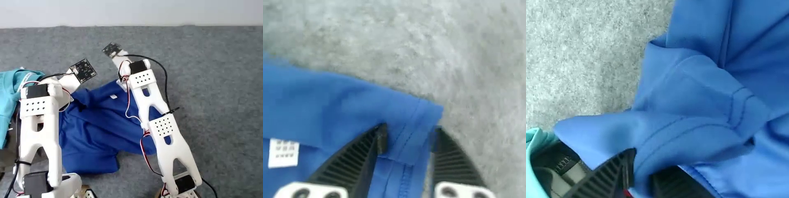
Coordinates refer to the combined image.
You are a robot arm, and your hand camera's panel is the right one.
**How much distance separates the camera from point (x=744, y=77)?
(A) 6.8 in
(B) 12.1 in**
A

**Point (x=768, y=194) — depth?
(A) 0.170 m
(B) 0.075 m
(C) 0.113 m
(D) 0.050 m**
A

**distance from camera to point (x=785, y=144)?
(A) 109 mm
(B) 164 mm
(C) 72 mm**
B

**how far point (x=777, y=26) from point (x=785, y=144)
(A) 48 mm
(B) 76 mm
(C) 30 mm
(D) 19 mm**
B

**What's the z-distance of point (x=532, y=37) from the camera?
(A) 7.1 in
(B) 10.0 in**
B

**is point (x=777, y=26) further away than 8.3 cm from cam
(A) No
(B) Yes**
B

